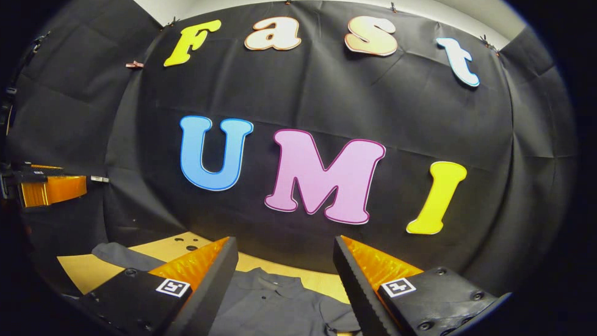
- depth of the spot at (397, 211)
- Approx. 57.4 cm.
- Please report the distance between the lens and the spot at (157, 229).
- Approx. 69.1 cm.
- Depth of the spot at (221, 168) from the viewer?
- Approx. 66.1 cm.
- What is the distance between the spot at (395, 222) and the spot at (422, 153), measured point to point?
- Approx. 27.0 cm.
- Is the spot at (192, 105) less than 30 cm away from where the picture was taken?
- No.
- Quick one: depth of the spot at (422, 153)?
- Approx. 53.1 cm.
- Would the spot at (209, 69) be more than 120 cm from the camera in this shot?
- No.
